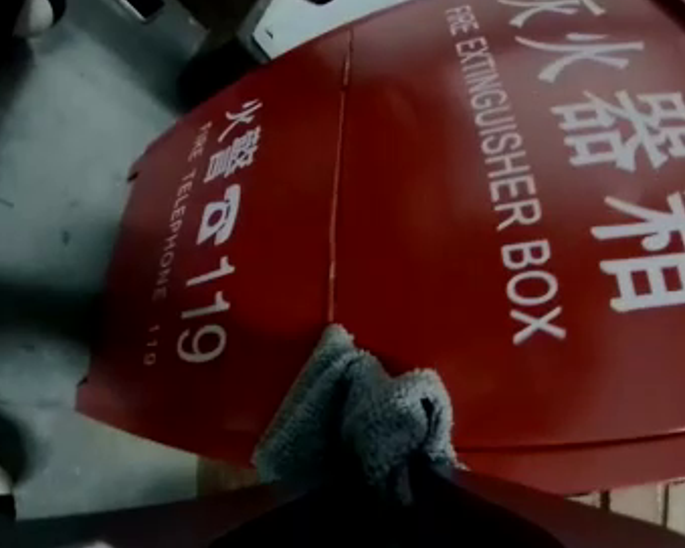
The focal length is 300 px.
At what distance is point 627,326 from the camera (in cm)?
7.3

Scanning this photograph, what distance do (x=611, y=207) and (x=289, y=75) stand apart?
258 mm

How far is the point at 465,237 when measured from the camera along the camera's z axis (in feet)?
0.380

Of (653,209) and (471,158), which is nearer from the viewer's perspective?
(653,209)

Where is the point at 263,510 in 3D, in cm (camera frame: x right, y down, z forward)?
(-1.9, 5.1, 5.6)

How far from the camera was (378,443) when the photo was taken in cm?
8.8

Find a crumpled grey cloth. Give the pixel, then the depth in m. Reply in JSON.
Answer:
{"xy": [356, 409], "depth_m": 0.099}

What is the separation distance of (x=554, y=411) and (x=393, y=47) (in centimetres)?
23.5

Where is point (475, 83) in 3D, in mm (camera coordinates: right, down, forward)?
(66, -103, 141)

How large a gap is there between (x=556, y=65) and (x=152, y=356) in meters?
0.312

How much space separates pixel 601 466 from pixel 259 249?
0.621 ft

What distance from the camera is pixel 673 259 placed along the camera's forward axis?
2.72 inches

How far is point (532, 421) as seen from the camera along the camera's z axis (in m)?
0.080

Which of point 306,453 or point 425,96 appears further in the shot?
point 425,96

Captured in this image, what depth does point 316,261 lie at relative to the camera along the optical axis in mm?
153

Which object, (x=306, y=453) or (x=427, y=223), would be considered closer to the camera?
(x=306, y=453)

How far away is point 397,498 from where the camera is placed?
8.0cm

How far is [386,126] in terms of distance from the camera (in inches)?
6.38
